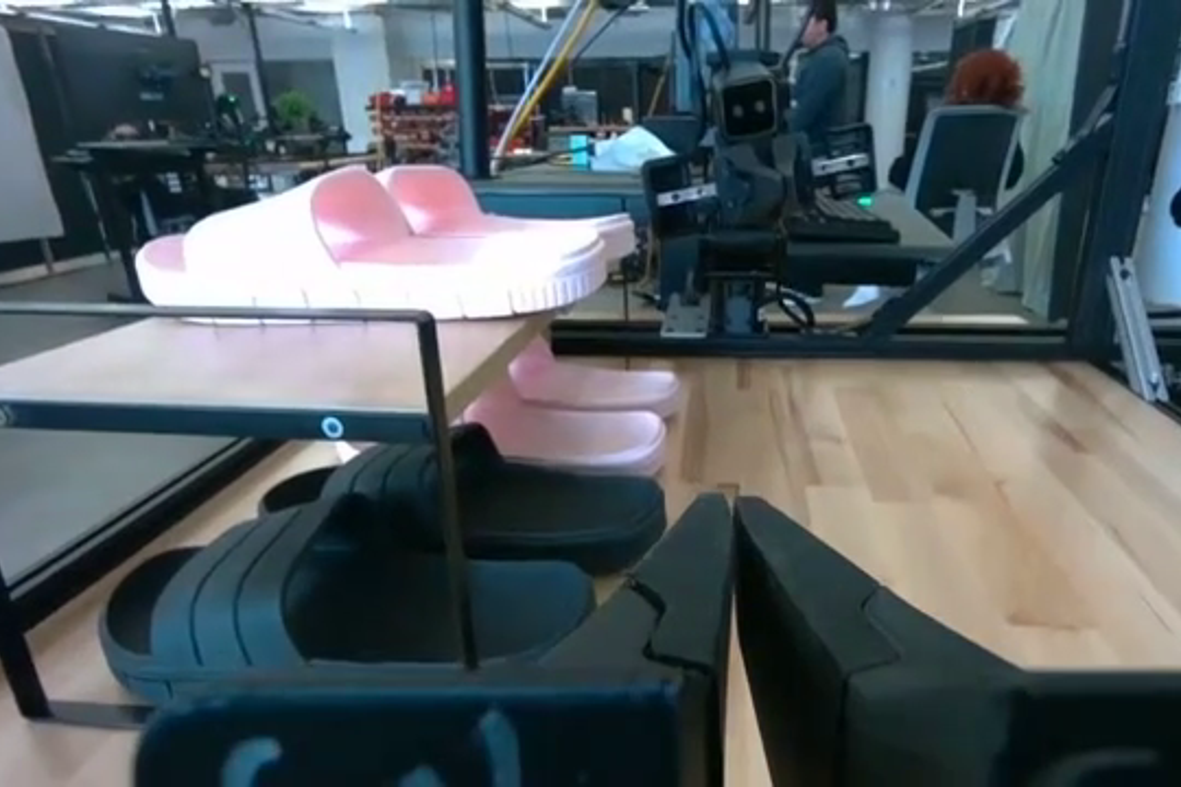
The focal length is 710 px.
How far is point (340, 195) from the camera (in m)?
0.381
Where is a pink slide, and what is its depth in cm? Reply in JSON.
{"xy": [318, 248], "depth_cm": 35.2}
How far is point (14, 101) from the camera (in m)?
2.970
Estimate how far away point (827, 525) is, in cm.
46.0
